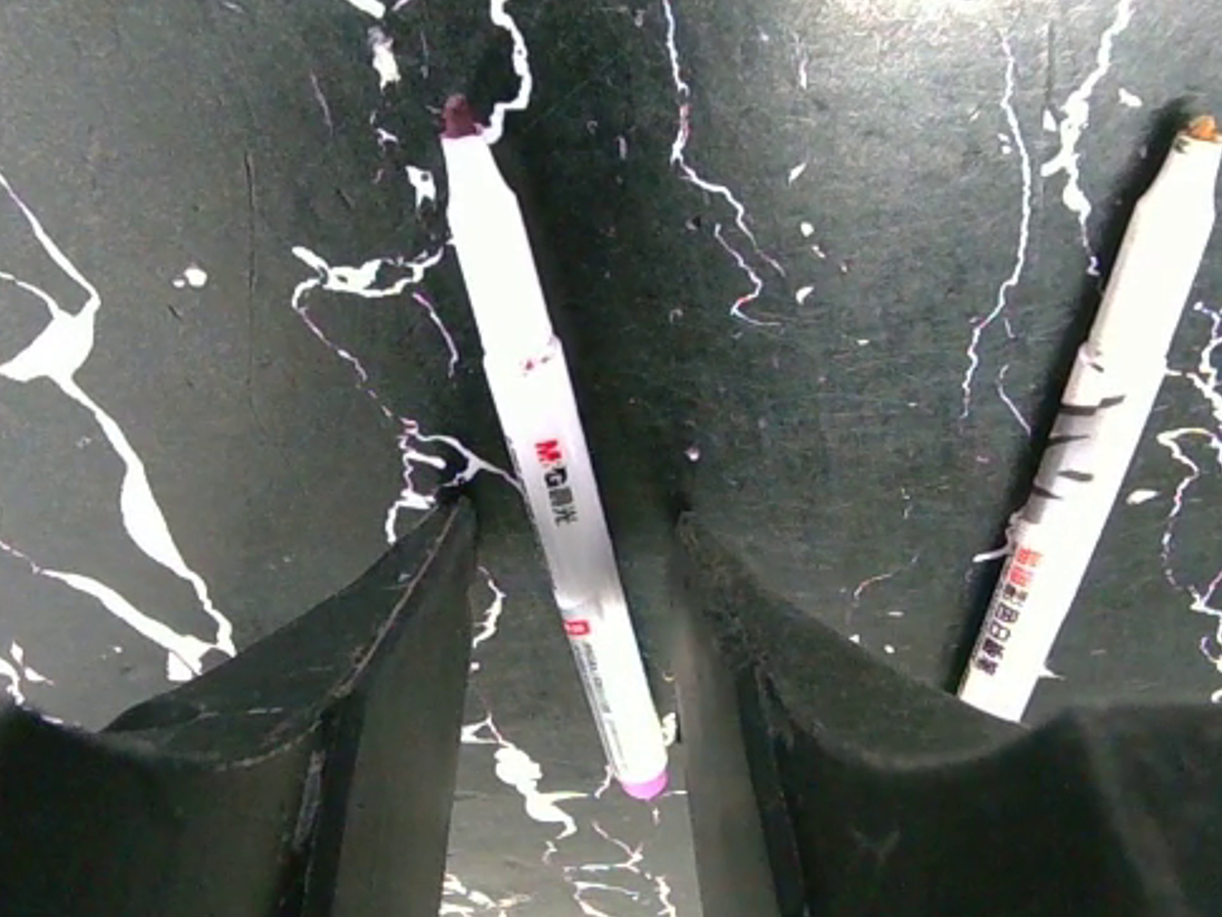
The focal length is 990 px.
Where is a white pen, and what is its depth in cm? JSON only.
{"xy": [1119, 369], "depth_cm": 12.0}
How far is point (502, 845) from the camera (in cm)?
21.0
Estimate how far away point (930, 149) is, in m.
0.111
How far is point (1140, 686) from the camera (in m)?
0.175
